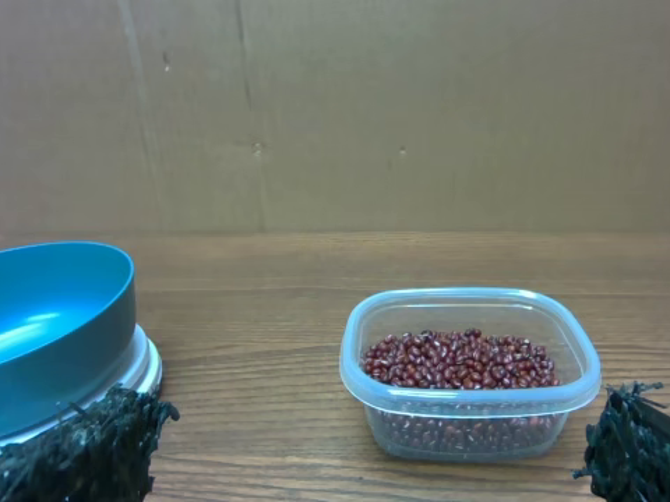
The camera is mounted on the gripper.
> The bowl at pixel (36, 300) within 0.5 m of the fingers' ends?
yes
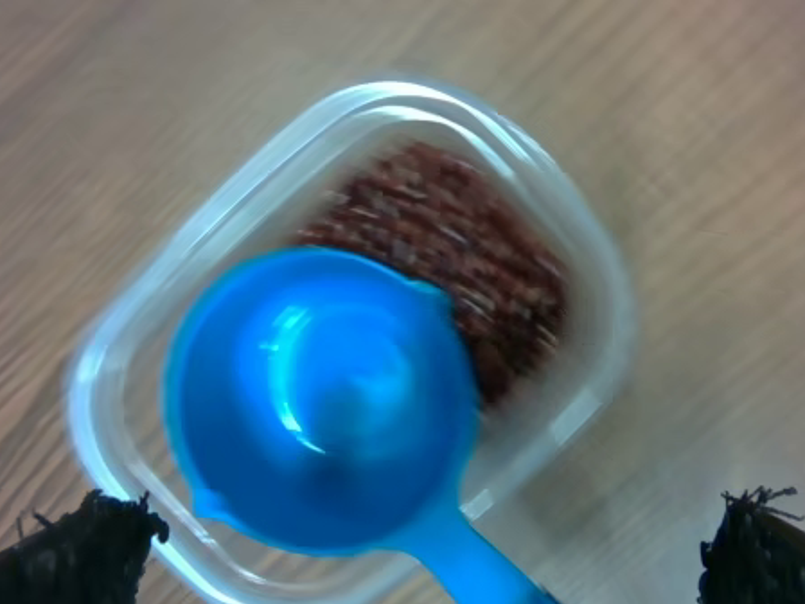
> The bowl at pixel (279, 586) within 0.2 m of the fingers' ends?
yes
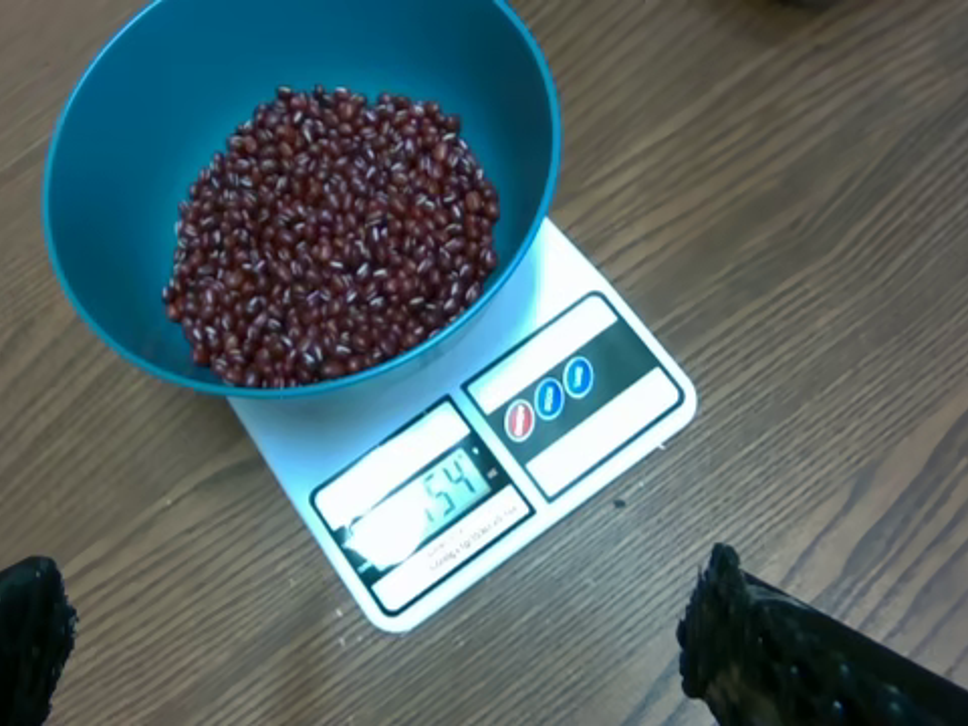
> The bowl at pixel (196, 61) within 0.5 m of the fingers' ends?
yes
